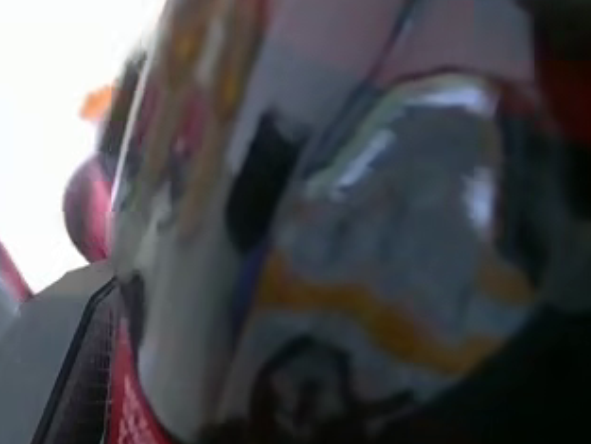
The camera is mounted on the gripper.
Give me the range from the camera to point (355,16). 5.8 cm
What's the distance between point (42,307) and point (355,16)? 5.1 cm
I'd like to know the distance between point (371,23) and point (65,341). 4.5 cm
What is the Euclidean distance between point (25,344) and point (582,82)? 5.8 cm
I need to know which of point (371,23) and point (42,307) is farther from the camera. Point (42,307)
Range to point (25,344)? 7.6 cm
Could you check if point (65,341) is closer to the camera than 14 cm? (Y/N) Y
